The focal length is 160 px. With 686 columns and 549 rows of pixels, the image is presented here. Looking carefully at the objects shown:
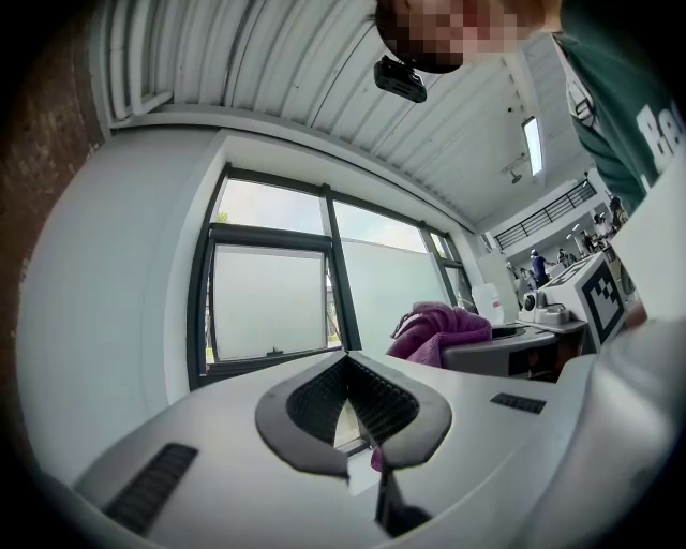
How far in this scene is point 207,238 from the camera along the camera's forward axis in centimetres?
74.8

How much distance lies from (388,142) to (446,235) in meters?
2.146

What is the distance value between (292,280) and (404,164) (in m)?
1.771

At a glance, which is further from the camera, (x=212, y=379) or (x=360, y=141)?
(x=360, y=141)

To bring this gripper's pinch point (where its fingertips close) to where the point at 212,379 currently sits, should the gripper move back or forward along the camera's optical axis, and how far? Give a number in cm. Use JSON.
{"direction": "forward", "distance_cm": 43.3}

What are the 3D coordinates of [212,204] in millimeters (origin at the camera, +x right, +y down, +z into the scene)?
(-818, -432, 803)

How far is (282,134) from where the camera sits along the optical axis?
968mm

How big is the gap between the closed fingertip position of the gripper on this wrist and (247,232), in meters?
1.023

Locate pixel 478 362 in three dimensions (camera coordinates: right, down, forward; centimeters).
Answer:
(9.9, 6.6, 8.9)

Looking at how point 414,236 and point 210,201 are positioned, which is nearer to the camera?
point 210,201

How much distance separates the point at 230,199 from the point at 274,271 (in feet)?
2.163

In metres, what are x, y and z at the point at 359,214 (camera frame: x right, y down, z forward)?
(0.166, -0.620, 1.655)

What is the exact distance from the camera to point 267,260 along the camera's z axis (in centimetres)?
103.9

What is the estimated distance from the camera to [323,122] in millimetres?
1087

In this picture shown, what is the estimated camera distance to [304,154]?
1.097 metres

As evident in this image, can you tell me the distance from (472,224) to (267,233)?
13.177 ft

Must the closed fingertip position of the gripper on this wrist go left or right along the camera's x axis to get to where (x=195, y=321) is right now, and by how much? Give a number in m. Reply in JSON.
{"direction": "left", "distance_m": 0.705}

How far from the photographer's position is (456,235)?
8.681 ft

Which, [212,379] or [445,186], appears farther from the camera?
[445,186]

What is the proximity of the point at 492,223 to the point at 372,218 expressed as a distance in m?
3.211

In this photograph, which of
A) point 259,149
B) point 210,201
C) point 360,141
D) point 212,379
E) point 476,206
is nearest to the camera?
point 212,379

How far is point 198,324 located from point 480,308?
223.0 cm

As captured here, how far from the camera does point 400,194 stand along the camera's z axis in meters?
1.707

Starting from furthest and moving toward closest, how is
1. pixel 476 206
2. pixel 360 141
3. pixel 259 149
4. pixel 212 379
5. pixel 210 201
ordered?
pixel 476 206 → pixel 360 141 → pixel 259 149 → pixel 210 201 → pixel 212 379

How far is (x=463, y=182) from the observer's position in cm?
191.9

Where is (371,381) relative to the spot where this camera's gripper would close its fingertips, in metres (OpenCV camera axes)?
(0.006, 0.002, -0.037)

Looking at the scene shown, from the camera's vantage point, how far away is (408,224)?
2.128m
